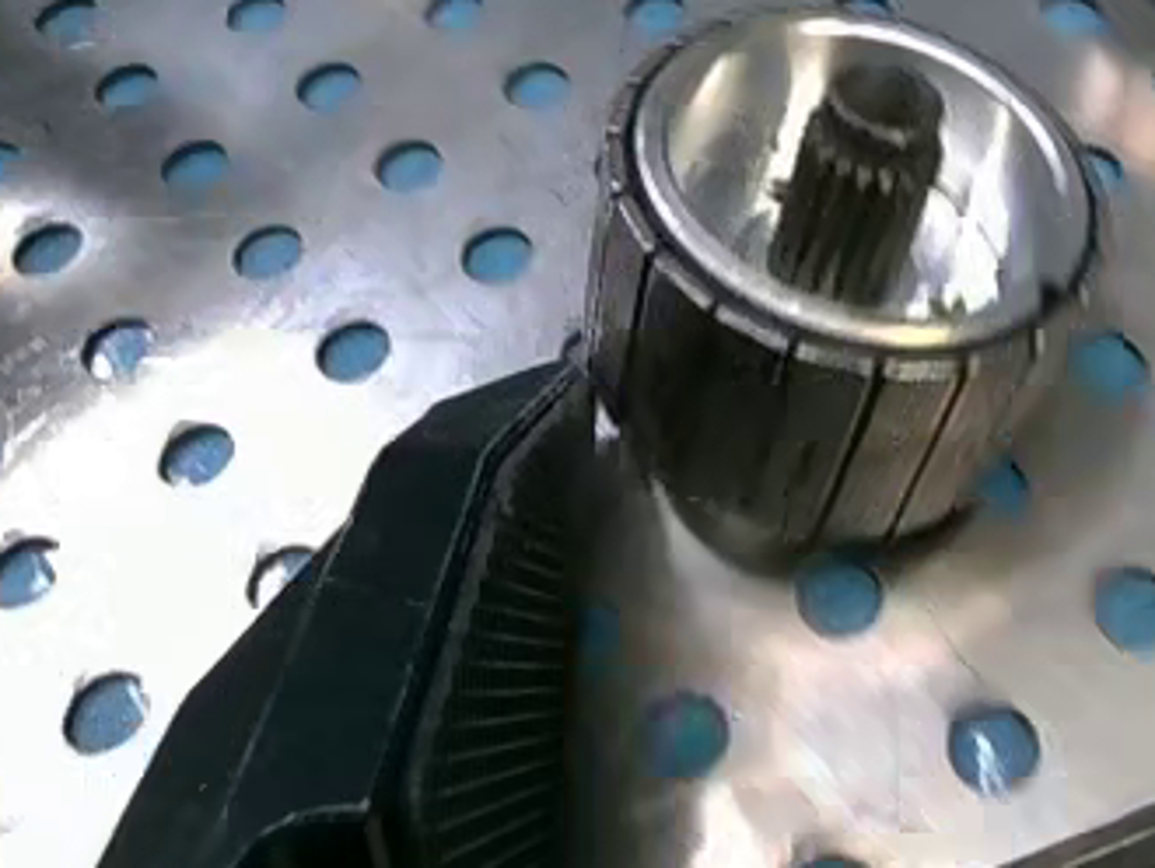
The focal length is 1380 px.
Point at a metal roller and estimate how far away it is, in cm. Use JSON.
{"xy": [845, 246], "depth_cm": 9.7}
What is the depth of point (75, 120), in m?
0.136
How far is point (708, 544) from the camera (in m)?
0.107
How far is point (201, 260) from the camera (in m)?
0.124
